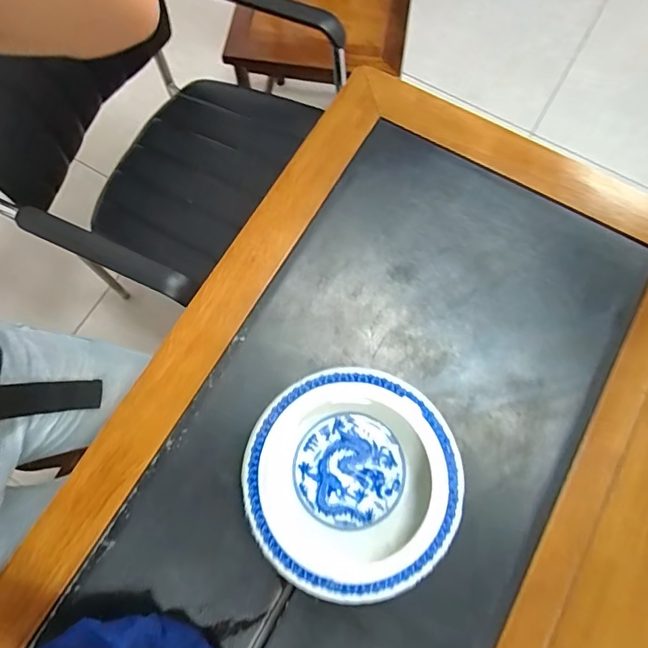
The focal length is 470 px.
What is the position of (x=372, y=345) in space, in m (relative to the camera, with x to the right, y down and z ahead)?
(0.054, 0.024, 0.517)

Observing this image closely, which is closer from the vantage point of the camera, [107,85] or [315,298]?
[315,298]

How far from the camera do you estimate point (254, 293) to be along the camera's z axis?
527 mm

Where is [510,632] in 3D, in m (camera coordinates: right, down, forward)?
(0.172, 0.284, 0.429)

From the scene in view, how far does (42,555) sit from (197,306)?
284 millimetres

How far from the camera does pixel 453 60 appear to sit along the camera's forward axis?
152.5cm

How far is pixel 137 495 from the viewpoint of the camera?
0.466m

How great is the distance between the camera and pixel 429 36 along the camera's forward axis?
1.602 metres

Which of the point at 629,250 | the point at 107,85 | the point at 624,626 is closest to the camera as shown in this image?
the point at 624,626

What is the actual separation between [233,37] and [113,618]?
3.369 ft

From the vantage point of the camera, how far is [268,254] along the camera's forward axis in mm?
535

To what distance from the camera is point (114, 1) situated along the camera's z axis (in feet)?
0.607

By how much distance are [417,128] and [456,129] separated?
0.047 m

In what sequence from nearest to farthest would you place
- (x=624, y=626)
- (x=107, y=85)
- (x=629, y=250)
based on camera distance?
(x=624, y=626) → (x=629, y=250) → (x=107, y=85)

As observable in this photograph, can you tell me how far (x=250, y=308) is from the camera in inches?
20.59

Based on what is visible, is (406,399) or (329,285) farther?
(329,285)

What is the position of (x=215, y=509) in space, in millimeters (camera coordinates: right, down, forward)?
(-110, 188, 471)

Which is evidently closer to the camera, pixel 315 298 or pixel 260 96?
pixel 315 298

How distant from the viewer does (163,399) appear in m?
0.486

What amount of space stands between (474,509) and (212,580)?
0.885 ft

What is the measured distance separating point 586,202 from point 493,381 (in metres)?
0.243

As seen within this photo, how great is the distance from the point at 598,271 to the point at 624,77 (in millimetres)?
1226

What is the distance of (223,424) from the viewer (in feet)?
1.588
